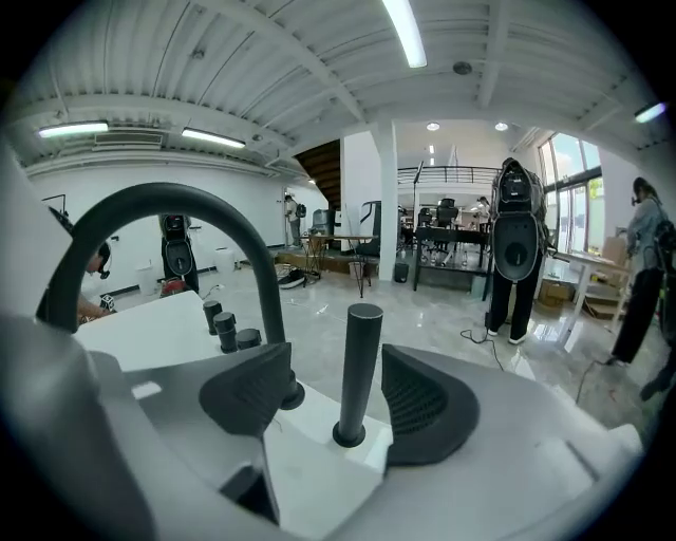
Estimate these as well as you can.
pixel (x=392, y=232) camera distance	7.9 ft.
distance pixel (x=320, y=143) to pixel (x=332, y=245)	7.7 ft.
distance from camera to pixel (x=425, y=229)	6.2 ft.
estimated depth of pixel (x=367, y=296)	6.6 ft.
